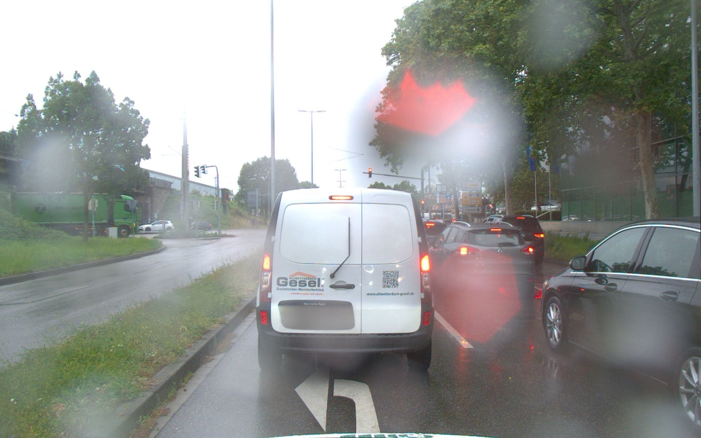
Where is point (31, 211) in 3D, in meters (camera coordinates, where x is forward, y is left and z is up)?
(48.23, 26.60, 0.28)

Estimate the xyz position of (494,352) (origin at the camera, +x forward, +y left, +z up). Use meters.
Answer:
(11.26, -2.65, -2.50)

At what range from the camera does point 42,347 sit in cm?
772

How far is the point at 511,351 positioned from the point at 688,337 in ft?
22.8

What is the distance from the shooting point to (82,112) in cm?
3064

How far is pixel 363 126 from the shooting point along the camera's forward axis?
18.0 ft

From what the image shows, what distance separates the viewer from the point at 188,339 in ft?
21.0

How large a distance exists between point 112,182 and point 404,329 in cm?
2871

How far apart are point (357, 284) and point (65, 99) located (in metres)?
30.1

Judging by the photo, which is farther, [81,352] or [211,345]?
[211,345]

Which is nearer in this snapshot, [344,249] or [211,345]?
[344,249]

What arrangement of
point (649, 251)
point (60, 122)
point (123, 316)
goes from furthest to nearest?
point (60, 122), point (123, 316), point (649, 251)

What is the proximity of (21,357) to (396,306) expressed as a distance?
4.10m

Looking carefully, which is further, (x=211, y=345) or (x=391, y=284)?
(x=211, y=345)

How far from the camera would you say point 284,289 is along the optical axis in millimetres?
5462

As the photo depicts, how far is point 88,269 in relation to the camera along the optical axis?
843 inches

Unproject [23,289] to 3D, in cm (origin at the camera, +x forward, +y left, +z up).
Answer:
(1806, 1019, -218)

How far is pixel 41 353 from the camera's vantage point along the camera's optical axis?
627cm

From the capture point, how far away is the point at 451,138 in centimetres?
3571

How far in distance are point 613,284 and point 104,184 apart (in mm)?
30049

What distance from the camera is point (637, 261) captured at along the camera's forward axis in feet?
17.5

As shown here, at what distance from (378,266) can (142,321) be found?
3968 mm

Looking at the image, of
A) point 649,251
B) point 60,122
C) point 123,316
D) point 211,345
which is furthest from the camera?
point 60,122
